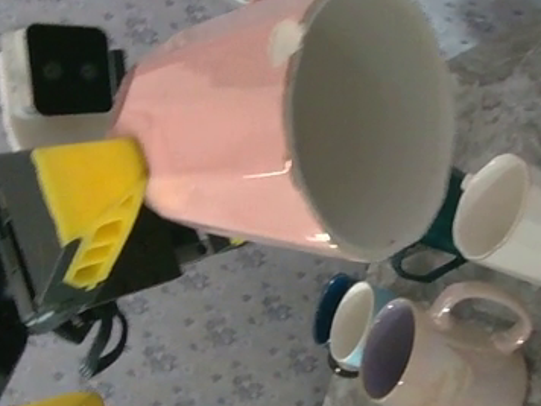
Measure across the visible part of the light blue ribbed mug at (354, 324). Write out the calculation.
Actual size ≈ 9.1 cm
Edges: (334, 365), (374, 286)
Size in pixels = √((374 − 334)² + (365 − 286)²) = 89 px
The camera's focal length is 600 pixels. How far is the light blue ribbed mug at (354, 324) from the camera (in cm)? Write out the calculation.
Distance = focal length × actual size / size in pixels = 600 × 9.1 / 89 = 61.3 cm
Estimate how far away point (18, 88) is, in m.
0.260
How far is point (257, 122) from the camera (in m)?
0.160
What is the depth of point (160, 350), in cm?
79.6
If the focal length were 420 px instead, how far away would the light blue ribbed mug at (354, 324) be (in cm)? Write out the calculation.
Distance = focal length × actual size / size in pixels = 420 × 9.1 / 89 = 42.9 cm
